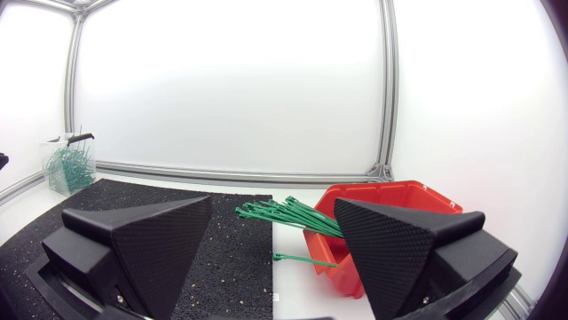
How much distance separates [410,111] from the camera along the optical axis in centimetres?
48.6

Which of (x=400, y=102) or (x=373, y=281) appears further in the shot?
(x=400, y=102)

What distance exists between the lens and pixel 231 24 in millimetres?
535

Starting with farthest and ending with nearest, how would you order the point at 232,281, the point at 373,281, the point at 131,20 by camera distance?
the point at 131,20
the point at 232,281
the point at 373,281

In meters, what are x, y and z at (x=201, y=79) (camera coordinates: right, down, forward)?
(-0.234, -0.221, 0.575)

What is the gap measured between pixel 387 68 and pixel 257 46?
1.369ft

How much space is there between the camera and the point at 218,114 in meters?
0.602

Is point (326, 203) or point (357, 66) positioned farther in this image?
point (357, 66)

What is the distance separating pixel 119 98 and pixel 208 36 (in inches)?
16.31

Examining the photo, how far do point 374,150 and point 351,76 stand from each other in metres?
0.257

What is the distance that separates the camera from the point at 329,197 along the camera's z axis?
313mm

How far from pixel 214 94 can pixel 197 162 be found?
22.8 centimetres

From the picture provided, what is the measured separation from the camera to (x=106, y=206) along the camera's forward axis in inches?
13.99

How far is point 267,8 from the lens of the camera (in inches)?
20.58

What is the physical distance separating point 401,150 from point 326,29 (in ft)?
1.455

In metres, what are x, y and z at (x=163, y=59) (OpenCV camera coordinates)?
(-0.377, -0.306, 0.554)

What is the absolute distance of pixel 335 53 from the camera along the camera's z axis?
0.560 meters

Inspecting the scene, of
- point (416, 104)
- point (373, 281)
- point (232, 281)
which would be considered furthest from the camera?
point (416, 104)

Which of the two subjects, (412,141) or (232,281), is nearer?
(232,281)

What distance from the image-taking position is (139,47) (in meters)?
0.538

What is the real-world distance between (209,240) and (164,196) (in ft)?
0.738

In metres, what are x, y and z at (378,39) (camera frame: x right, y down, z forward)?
(0.348, -0.374, 0.544)

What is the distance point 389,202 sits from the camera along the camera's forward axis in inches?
12.68
